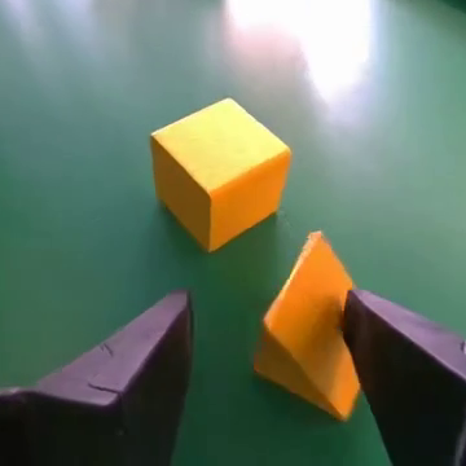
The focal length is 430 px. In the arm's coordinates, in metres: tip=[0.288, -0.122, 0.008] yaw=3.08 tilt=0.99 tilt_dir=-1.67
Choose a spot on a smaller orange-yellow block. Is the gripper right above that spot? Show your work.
Smaller orange-yellow block: pixel (307, 322)
Where the gripper would land: (278, 307)
Offset right in the image ≈ 0.006 m
Offset up in the image ≈ -0.005 m
Image right, in the arm's axes = (cos(yaw), sin(yaw)) = (cos(3.08), sin(3.08)) = (-0.998, 0.062)
Image up, in the arm's axes = (-sin(yaw), cos(yaw)) = (-0.062, -0.998)
Move = offset right × image right + offset up × image up = 0.006 × (-0.998, 0.062) + (-0.005) × (-0.062, -0.998) = (-0.006, 0.005) m
Goal = tip + move = (0.288, -0.122) + (-0.006, 0.005) = (0.282, -0.117) m
Distance to move = √((-0.006)² + 0.005²) = 0.008 m
Lined up (within 0.02 m)? 0.008 < 0.02, so yes
